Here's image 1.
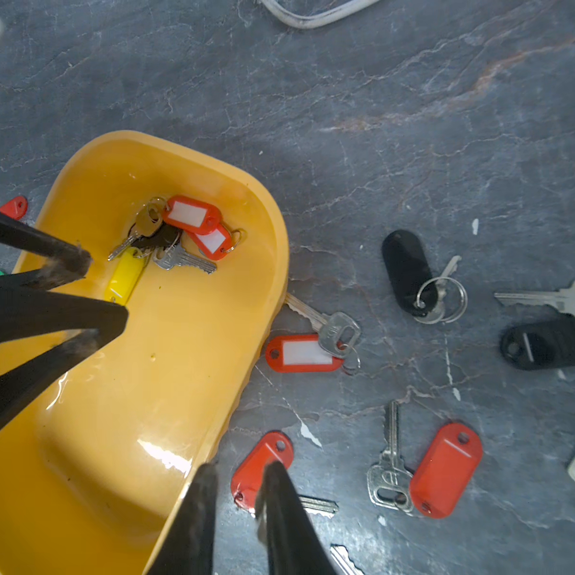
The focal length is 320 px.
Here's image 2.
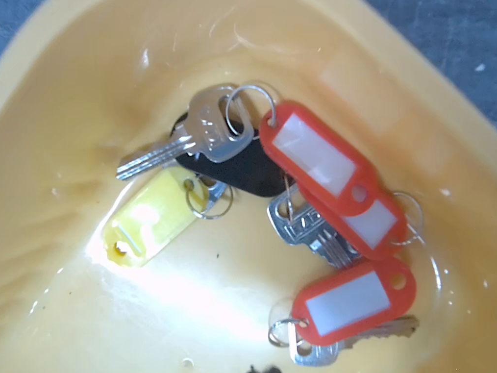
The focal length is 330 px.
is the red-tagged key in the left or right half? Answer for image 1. Right.
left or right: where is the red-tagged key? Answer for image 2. Right.
